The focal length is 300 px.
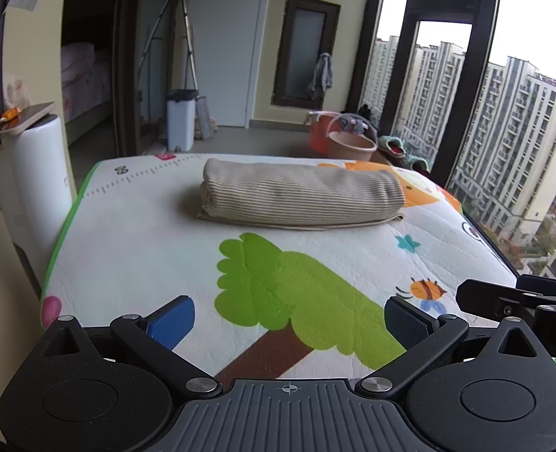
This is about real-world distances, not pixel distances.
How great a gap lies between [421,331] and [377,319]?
23.2cm

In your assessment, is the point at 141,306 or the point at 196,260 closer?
the point at 141,306

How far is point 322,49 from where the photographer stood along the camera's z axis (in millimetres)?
2096

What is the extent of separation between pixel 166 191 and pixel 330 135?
4.785 feet

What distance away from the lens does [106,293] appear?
29.3 centimetres

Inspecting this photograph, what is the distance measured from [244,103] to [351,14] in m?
1.17

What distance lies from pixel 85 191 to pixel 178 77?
200.3 cm

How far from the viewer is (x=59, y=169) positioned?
360 millimetres

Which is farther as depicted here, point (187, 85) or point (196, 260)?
point (187, 85)

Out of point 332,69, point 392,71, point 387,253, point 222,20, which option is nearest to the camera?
point 387,253

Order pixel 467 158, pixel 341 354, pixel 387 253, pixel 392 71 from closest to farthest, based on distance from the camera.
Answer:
pixel 341 354, pixel 387 253, pixel 467 158, pixel 392 71

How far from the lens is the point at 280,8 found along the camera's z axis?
73.61 inches

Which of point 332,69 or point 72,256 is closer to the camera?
point 72,256

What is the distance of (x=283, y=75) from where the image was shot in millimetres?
2220

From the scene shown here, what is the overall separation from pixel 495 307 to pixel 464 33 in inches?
59.97

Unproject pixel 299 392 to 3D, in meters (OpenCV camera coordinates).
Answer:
(0.005, 0.037, 0.059)

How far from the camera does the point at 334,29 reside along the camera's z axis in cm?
199.0

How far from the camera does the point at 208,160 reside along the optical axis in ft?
1.41

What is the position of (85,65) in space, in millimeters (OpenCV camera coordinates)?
(-1318, -1082, 1490)

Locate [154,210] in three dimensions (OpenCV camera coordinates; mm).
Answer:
(-188, -24, 425)

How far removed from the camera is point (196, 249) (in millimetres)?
370

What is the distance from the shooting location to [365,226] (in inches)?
18.18

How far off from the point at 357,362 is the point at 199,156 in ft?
1.58
